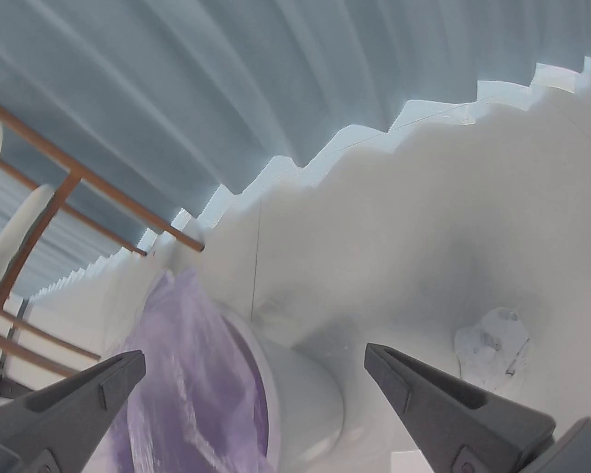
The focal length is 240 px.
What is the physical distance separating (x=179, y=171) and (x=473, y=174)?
2.270 feet

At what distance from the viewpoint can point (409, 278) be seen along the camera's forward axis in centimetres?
36.5

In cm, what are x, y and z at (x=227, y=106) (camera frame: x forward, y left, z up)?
(49.9, 15.0, 30.5)

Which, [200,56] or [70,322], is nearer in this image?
[200,56]

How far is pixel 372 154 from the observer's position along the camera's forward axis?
52.6 centimetres

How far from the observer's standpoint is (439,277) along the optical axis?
343 mm

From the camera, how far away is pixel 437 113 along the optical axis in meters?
0.49

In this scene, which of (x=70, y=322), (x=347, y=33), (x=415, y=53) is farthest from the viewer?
(x=70, y=322)

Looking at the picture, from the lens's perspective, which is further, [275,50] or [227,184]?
[227,184]

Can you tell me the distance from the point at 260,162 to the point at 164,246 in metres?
0.45

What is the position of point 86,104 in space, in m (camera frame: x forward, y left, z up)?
(0.382, 0.476, 0.315)

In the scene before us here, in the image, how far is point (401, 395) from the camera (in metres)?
0.07

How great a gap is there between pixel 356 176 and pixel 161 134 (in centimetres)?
49.3

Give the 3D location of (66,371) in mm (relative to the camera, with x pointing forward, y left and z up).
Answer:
(288, 426, -264)

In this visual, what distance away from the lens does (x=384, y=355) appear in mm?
87

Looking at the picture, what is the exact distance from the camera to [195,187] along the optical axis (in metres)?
0.66

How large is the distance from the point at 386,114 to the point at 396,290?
369mm

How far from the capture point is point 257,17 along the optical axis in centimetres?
33.6

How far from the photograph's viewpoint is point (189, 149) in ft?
1.71

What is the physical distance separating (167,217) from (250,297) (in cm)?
47.9

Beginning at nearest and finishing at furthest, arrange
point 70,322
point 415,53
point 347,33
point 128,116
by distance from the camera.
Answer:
point 347,33 < point 415,53 < point 128,116 < point 70,322

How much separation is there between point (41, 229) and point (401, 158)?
31.79 inches

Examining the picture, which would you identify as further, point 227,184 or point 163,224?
point 227,184
